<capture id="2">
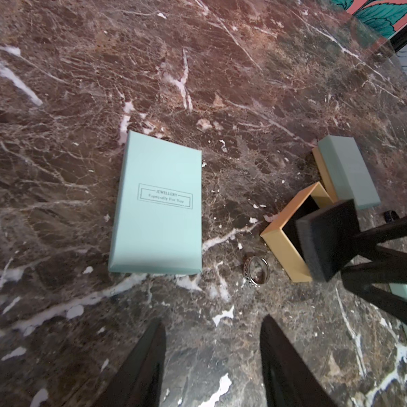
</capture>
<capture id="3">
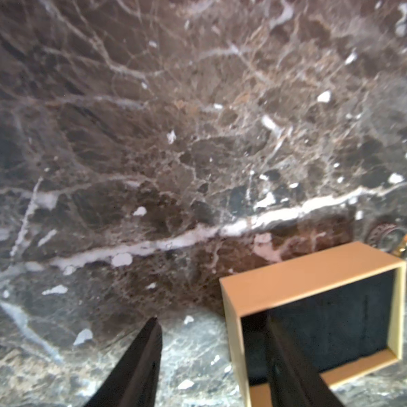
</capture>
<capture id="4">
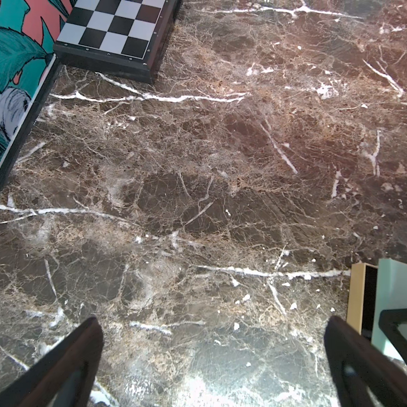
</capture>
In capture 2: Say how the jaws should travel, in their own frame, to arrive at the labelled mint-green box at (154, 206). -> 34 millimeters left; 22 millimeters up; 59 millimeters forward
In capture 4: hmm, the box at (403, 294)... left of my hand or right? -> Right
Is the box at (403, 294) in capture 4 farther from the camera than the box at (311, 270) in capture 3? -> Yes
